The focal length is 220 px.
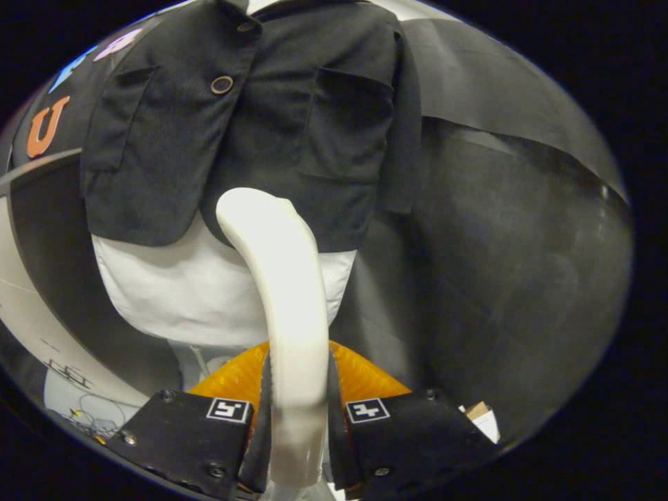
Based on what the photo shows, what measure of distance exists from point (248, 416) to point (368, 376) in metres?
0.063

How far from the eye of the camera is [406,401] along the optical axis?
6.3 cm

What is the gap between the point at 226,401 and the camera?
0.057m

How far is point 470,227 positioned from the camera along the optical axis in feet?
1.218

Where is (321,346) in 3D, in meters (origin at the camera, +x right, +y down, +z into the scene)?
(-0.005, 0.058, 0.108)

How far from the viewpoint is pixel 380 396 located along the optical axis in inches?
2.95

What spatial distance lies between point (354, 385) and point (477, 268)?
0.379 meters

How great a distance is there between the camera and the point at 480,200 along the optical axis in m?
0.352

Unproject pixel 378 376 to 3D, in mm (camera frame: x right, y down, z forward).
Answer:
(25, 71, 93)

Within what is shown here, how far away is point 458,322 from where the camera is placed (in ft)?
1.227

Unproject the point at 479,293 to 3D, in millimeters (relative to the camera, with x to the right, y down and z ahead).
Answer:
(279, 90, 348)

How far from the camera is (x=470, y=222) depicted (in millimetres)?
371

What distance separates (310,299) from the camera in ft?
0.383

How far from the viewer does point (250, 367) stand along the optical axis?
96mm
